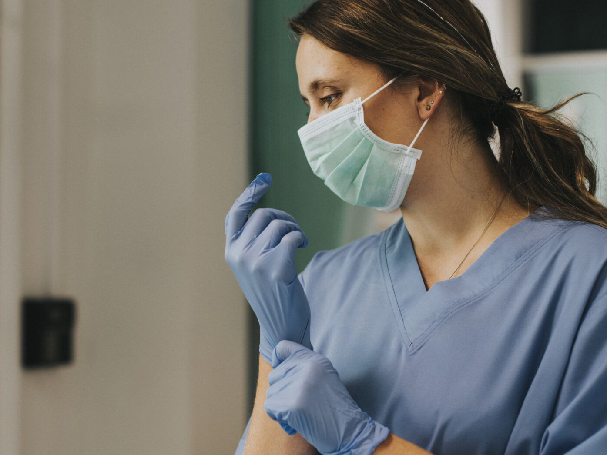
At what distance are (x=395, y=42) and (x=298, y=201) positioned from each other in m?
1.56

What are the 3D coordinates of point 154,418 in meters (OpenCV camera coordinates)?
(-0.41, 0.53, 2.40)

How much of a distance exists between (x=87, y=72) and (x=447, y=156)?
1.65 meters

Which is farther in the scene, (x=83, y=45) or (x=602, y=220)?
(x=83, y=45)

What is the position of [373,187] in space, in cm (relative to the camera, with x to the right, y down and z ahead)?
(9, -5, 112)

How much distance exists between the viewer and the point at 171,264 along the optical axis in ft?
7.89

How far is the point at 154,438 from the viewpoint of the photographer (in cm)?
240

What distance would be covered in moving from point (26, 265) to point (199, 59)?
724 millimetres

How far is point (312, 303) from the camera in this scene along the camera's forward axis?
123 centimetres

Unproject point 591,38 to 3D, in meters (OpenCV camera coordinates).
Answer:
(1.47, -0.96, 4.67)

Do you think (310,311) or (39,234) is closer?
(310,311)

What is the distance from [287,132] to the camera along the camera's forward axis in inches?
104

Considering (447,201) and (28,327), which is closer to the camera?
(447,201)

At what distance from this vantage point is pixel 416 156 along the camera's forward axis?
3.61 ft

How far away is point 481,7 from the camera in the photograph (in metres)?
3.07

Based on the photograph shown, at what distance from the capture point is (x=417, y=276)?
44.4 inches

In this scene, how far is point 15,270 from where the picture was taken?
2259 millimetres

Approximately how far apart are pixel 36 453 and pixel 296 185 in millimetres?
1047

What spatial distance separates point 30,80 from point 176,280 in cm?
66

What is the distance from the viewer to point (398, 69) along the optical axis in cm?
108

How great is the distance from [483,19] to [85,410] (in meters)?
1.74
